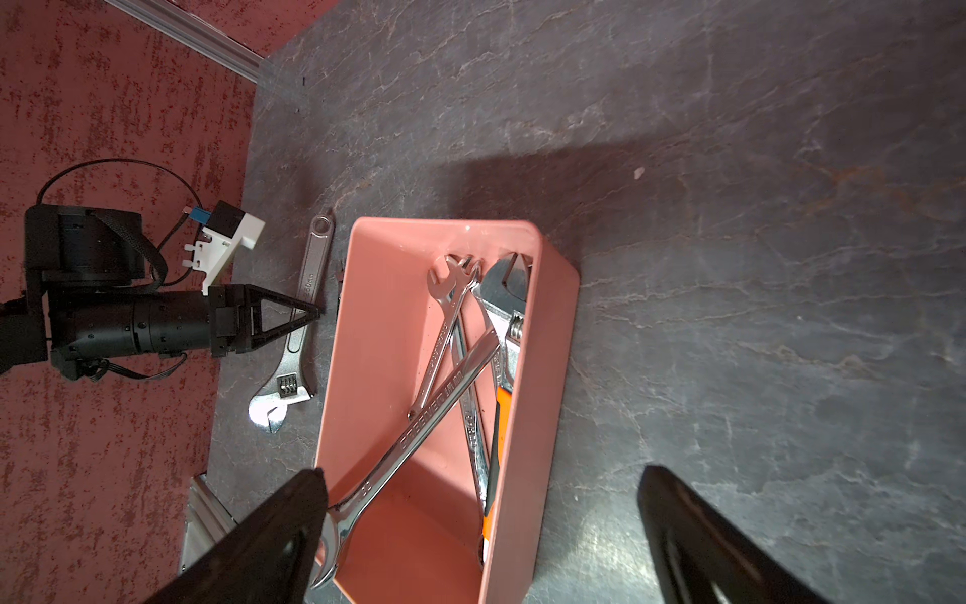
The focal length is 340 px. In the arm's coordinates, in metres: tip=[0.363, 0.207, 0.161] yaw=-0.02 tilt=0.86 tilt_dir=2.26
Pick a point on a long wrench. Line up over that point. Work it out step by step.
Long wrench: pixel (283, 391)
Spot straight below the gripper: (621, 415)
Gap right in the image ≈ -0.403 m
Gap up in the image ≈ -0.013 m (measured parallel to the ground, though from here the point appears above the landing spot)
Image right, in the arm's axes = (cos(yaw), sin(yaw)) = (cos(-0.02), sin(-0.02)) = (1.000, -0.020)
Image up, in the arm's axes = (-sin(yaw), cos(yaw)) = (0.020, 1.000)
Move = gap right × image right + gap up × image up = -0.403 × (1.000, -0.020) + (-0.013) × (0.020, 1.000) = (-0.403, -0.005) m
Goal = tip + move = (0.363, 0.207) + (-0.403, -0.005) = (-0.040, 0.202) m
Distance to move = √((-0.403)² + (-0.005)²) = 0.403 m
Lined up to begin with (within 0.02 m)? 0.403 ≥ 0.02, so no
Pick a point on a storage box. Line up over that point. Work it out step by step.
Storage box: pixel (414, 542)
Spot straight below the gripper: (621, 415)
Gap right in the image ≈ -0.152 m
Gap up in the image ≈ -0.102 m
Image right, in the arm's axes = (cos(yaw), sin(yaw)) = (cos(-0.02), sin(-0.02)) = (1.000, -0.020)
Image up, in the arm's axes = (-sin(yaw), cos(yaw)) = (0.020, 1.000)
Move = gap right × image right + gap up × image up = -0.152 × (1.000, -0.020) + (-0.102) × (0.020, 1.000) = (-0.154, -0.099) m
Goal = tip + move = (0.363, 0.207) + (-0.154, -0.099) = (0.209, 0.108) m
Distance to move = √((-0.154)² + (-0.099)²) = 0.183 m
Lined up to begin with (within 0.02 m)? 0.183 ≥ 0.02, so no
